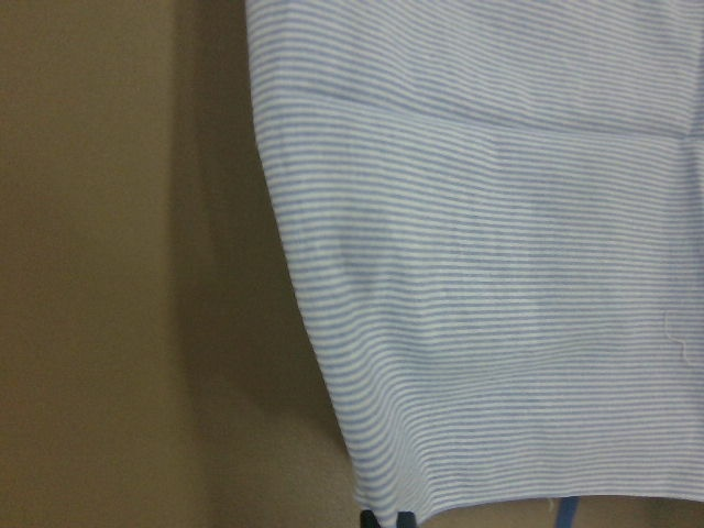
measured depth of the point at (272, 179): 15 cm
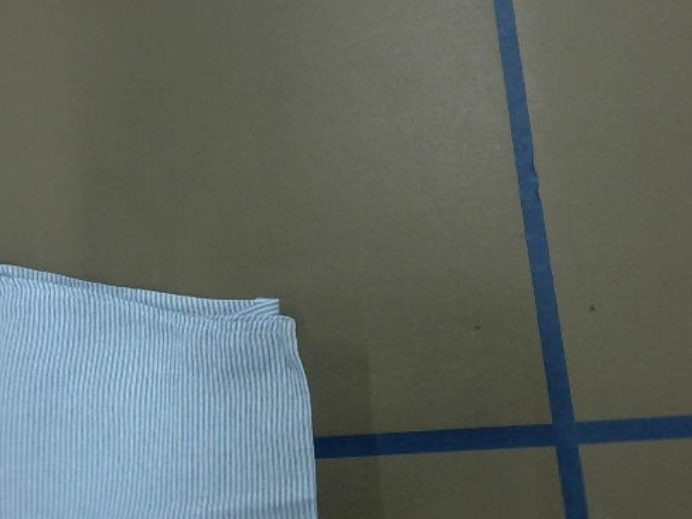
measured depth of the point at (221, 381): 32 cm
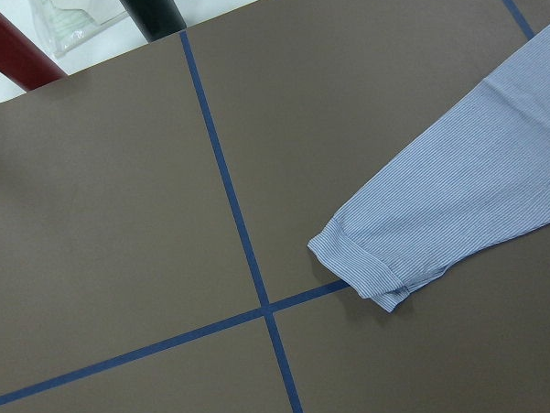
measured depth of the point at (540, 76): 49 cm
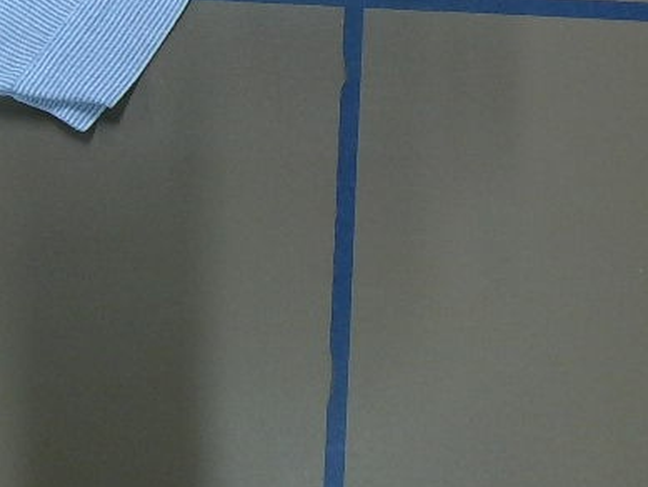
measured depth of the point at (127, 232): 39 cm
